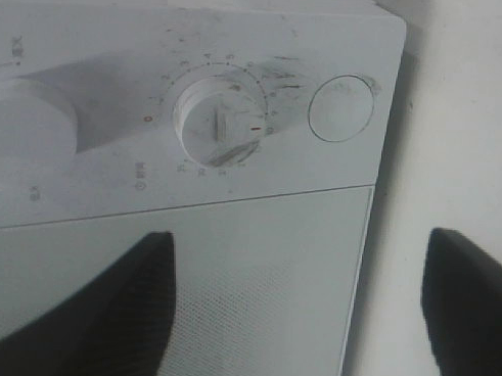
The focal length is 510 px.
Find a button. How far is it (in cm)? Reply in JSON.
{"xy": [341, 108], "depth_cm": 24.8}
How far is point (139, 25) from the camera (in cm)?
19.8
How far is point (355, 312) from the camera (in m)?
0.348
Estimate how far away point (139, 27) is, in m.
0.199
